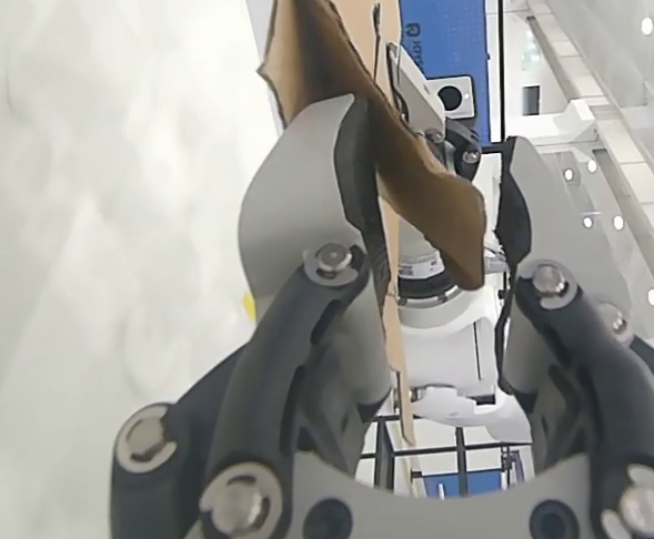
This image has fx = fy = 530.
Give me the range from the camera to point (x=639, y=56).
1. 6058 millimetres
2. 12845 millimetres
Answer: 1
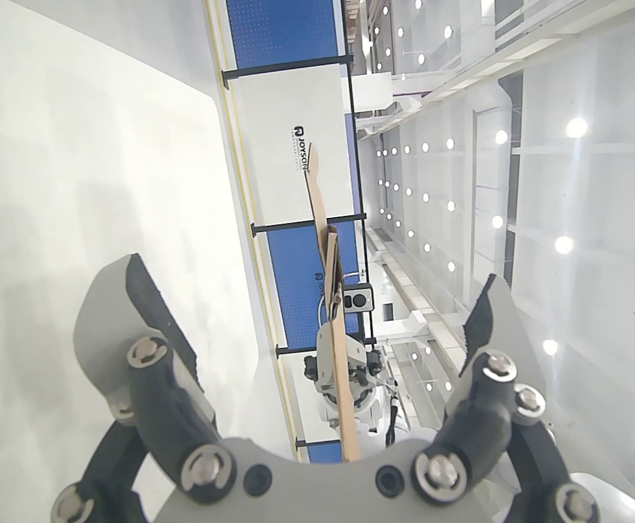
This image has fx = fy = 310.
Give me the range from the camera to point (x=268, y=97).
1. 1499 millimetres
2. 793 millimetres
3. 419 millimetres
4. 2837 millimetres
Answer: 4
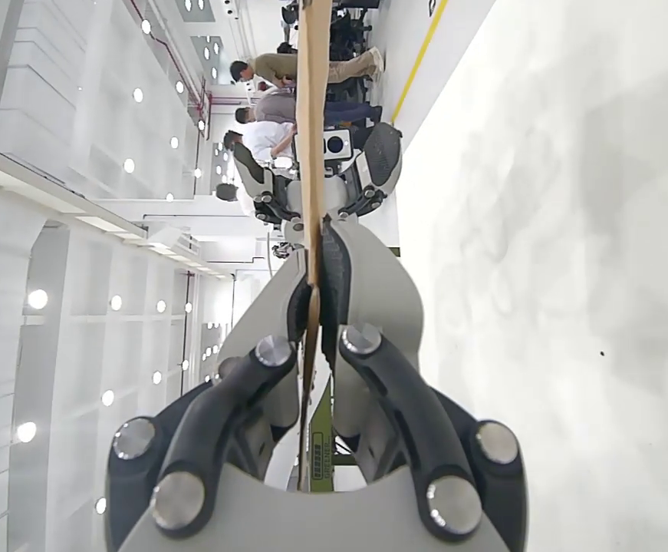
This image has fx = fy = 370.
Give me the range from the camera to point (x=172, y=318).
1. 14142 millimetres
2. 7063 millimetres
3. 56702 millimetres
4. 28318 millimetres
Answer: 2
